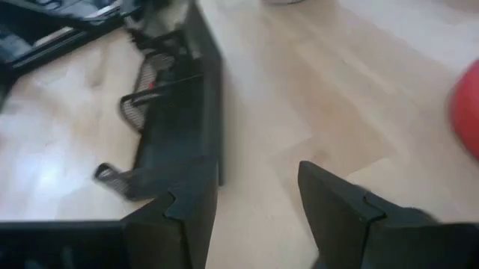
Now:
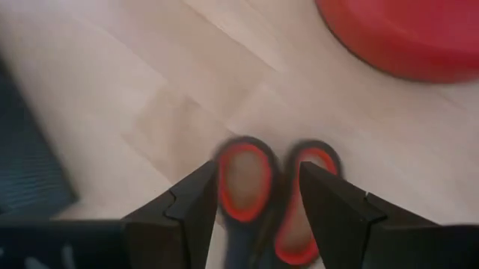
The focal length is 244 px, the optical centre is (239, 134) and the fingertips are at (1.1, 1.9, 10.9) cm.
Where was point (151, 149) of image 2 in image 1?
[284, 173]
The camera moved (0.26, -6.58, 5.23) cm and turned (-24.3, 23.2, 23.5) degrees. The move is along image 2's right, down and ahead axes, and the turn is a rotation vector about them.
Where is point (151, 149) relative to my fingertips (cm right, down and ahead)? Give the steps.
Match in image 1: (284, 173)
Lens distortion: small
Corrected for the turn = (284, 173) rotated by (24.3, -23.2, -23.5) degrees = (175, 68)
Parallax in y = 68 - 149 = -81 px
Pixels from centre = 68 - 134 = -66 px
Depth = (focal length * move down - pixels from centre * move ahead) / parallax = (244 * (-6.58) - (-66) * 5.23) / (-81) = (-1605.52 - (-345.18)) / (-81) = -1260.34 / (-81) = 15.6 cm
Right of the camera = (x - centre x) * depth / focal length = (151 - 239) * 15.6 / 244 = -5.6 cm
Down from the camera = (y - centre y) * depth / focal length = (149 - 134) * 15.6 / 244 = 1.0 cm
Offset = (right, down, depth) - fingertips = (-5.6, 1.0, 15.6) - (1.1, 1.9, 10.9) = (-6.7, -0.9, 4.7) cm
Is that point where the fingertips would close? no
